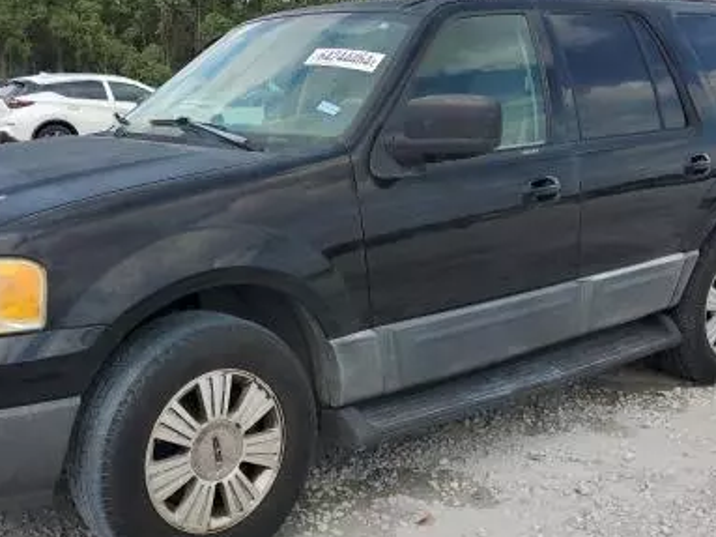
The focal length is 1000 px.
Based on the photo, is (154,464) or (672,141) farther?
(672,141)

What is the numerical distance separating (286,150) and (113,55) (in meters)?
52.0

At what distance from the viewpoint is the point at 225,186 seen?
10.3 ft

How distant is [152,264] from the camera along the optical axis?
2905 millimetres

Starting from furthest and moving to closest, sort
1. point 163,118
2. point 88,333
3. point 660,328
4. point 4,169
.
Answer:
point 660,328 → point 163,118 → point 4,169 → point 88,333

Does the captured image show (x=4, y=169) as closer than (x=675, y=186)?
Yes

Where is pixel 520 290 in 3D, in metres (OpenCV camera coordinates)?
(0.64, 0.09, 3.97)

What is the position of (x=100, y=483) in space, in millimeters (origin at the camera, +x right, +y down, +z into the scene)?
(-748, 624, 2855)

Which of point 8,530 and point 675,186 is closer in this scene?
point 8,530

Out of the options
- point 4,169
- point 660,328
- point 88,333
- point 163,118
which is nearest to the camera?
point 88,333

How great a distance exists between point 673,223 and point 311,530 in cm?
228

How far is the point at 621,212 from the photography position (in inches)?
172

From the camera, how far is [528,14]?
165 inches

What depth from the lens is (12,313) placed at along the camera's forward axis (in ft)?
8.91

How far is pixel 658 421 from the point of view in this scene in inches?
182

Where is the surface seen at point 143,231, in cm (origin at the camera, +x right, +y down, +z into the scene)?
(-64, -11, 291)

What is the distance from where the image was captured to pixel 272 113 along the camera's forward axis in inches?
148

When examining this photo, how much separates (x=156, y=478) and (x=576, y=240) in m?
2.06

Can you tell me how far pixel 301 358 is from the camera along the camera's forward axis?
346 cm

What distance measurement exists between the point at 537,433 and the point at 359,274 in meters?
1.50

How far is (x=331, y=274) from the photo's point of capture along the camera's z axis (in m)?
3.32

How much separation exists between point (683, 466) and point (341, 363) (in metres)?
1.62

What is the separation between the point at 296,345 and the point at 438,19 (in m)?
1.37
